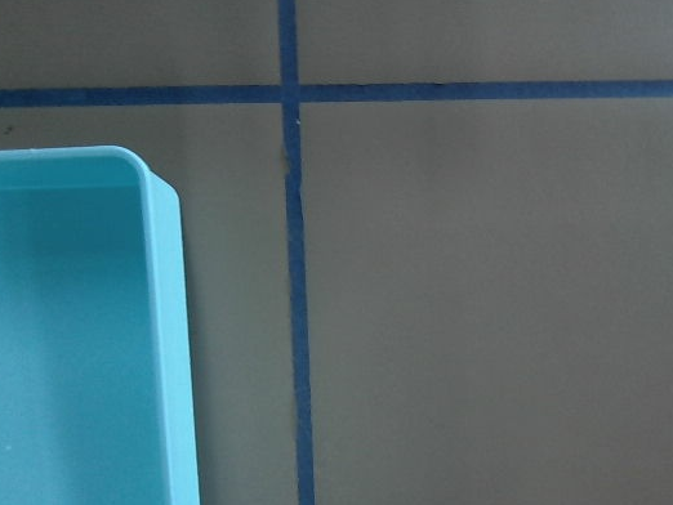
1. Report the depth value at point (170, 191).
~32.2 cm
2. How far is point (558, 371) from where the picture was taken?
~36.9 cm
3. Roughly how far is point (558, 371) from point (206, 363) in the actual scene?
~21.8 cm
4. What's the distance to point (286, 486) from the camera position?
~36.6 cm
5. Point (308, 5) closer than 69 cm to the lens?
Yes
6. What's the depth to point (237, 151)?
~35.3 cm
